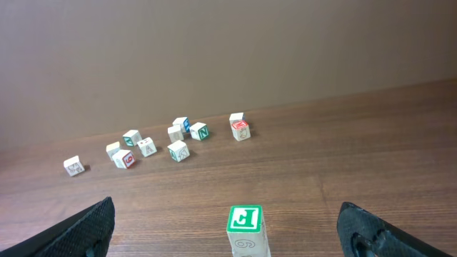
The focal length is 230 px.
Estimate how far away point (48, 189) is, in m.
0.490
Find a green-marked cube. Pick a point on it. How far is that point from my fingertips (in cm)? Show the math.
Where the fingertips would meet: pixel (225, 213), depth ~ 9.5 cm
Green-marked cube: pixel (246, 228), depth ~ 19.7 cm
Forward = object depth - fingertip depth = 19.7 - 9.5 = 10.2 cm
Right of the fingertips ~ 1.8 cm
Down from the fingertips ~ 5.0 cm
Total distance = sqrt(forward**2 + right**2 + down**2) = sqrt(10.2**2 + 1.8**2 + 5.0**2) = 11.5 cm
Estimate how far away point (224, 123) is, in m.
0.594
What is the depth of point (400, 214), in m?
0.273
